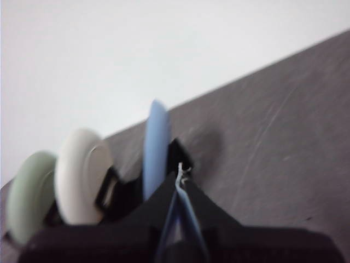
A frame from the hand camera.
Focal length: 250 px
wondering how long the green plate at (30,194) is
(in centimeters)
approximately 17.8 cm
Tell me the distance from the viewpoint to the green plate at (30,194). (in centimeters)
approximately 45.3 cm
